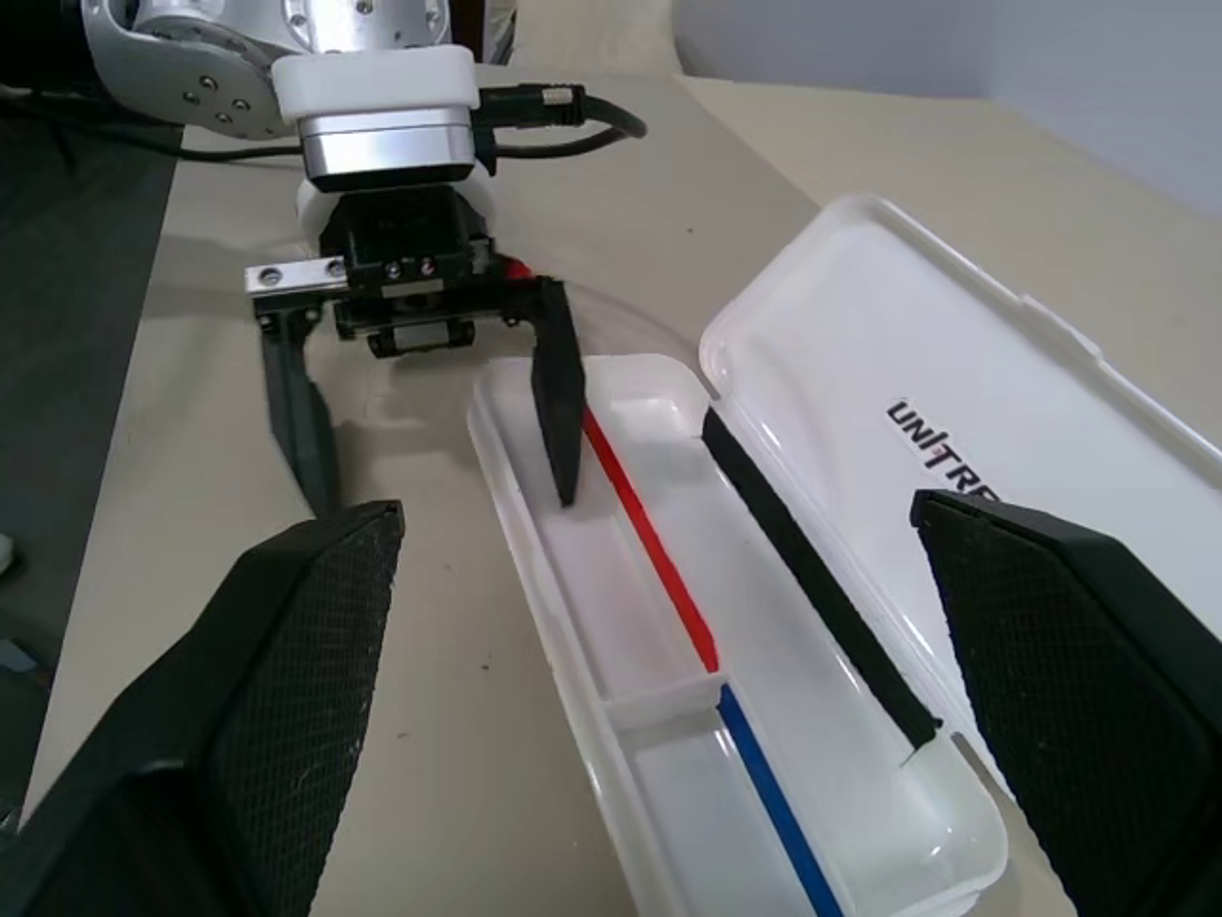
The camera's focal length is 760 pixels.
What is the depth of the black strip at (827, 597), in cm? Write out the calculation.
Real span: about 13.1 cm
Edge pixels: (704, 426), (931, 741)
Span in the image = sqrt((931 - 704)^2 + (741 - 426)^2) = 388 px
Distance = focal length * real span / span in the image = 760 * 13.1 / 388 = 25.7 cm
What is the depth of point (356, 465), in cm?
24.9
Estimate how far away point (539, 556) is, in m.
0.215
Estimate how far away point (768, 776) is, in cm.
18.7
